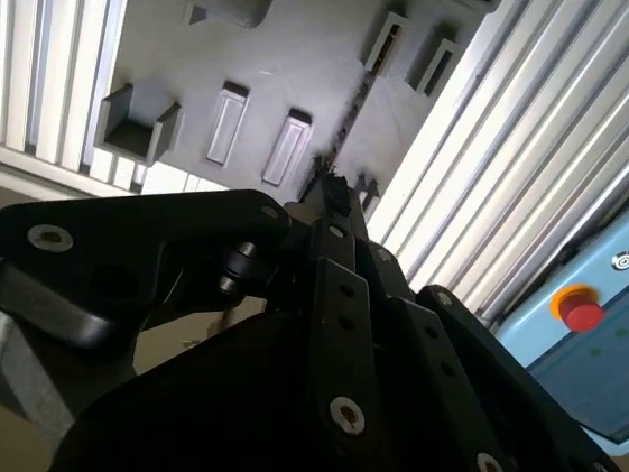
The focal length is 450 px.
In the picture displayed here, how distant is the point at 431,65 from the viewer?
26.5cm

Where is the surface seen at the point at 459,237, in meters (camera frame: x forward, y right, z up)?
(0.365, 0.119, -0.001)

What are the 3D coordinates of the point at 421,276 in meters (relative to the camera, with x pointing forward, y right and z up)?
(0.385, 0.092, -0.035)

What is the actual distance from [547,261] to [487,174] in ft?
0.346

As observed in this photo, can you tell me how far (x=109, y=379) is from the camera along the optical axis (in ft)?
0.219

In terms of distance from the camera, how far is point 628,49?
284mm

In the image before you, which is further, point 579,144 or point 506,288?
point 506,288

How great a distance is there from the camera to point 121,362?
7.0cm

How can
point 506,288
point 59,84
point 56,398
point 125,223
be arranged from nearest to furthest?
point 56,398
point 125,223
point 59,84
point 506,288

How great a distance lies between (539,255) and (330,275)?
1.098ft

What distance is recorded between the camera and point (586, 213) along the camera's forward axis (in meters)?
0.350

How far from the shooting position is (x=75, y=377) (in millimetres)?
64

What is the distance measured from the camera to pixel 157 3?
0.878ft

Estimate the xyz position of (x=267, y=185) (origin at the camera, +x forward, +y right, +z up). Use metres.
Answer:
(0.330, -0.035, 0.038)

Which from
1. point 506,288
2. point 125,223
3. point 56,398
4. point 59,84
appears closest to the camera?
point 56,398

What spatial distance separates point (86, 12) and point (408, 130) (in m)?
0.225

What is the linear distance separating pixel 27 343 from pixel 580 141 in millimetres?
356

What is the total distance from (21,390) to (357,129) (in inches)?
10.68

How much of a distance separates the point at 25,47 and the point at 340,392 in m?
0.333

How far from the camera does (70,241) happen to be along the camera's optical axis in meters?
0.073

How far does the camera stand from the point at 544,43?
0.283 meters

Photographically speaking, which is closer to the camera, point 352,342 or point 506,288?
point 352,342
